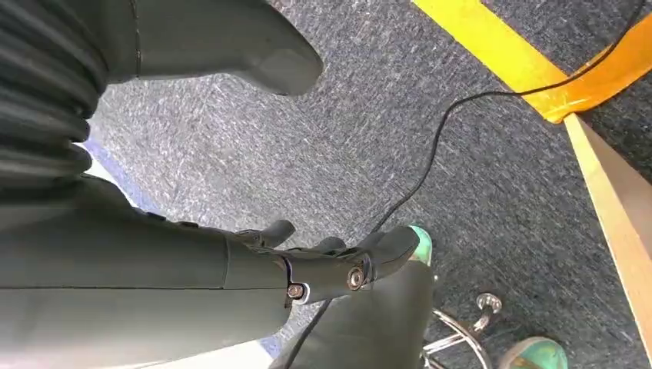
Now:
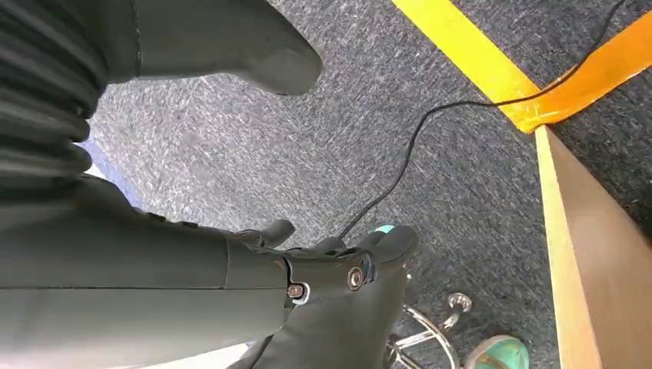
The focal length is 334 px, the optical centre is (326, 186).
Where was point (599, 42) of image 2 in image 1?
[632, 22]
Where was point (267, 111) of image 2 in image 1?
[282, 115]
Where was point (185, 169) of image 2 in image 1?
[201, 178]
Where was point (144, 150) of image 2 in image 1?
[159, 161]
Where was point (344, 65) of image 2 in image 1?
[358, 64]
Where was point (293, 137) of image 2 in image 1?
[308, 141]
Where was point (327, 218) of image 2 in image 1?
[346, 221]
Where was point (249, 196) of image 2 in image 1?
[266, 202]
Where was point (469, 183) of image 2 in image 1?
[494, 178]
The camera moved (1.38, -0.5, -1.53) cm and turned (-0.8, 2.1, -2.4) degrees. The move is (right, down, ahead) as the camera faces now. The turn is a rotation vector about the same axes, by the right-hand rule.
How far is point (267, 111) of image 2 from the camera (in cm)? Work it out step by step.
Same point in image 1: (282, 115)
Lens distortion: small
With the camera's turn undone = (282, 115) rotated by (0.8, -2.1, 2.4) degrees = (272, 108)
Shift in x = 272 - 267 = 5 px, too small to triangulate
Depth ≈ 82.2 cm
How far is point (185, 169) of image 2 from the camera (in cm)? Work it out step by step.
Same point in image 1: (201, 178)
Lens distortion: small
With the camera's turn undone = (201, 178) rotated by (0.8, -2.1, 2.4) degrees = (187, 168)
Shift in x = 187 - 185 = 2 px, too small to triangulate
Depth ≈ 106.6 cm
